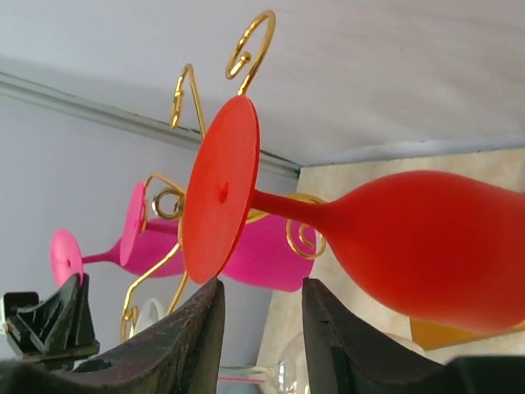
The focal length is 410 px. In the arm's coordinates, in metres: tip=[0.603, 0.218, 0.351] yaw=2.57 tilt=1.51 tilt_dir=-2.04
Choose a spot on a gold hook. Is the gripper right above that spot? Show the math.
Gold hook: at (232, 69)
Spot straight below the gripper: (448, 327)
Error right in the picture ≈ -0.026 m
Error up in the picture ≈ 0.147 m
Picture right, in the arm's axes = (cos(yaw), sin(yaw)) = (cos(2.57), sin(2.57)) = (-0.841, 0.541)
Picture up, in the arm's axes = (-sin(yaw), cos(yaw)) = (-0.541, -0.841)
Move = error right * picture right + error up * picture up = -0.026 * (-0.841, 0.541) + 0.147 * (-0.541, -0.841) = (-0.058, -0.138) m
Goal = tip + move = (0.603, 0.218) + (-0.058, -0.138) = (0.545, 0.080) m
Distance to move = sqrt((-0.058)^2 + (-0.138)^2) = 0.150 m
Lined up (within 0.02 m)? 0.150 >= 0.02, so no
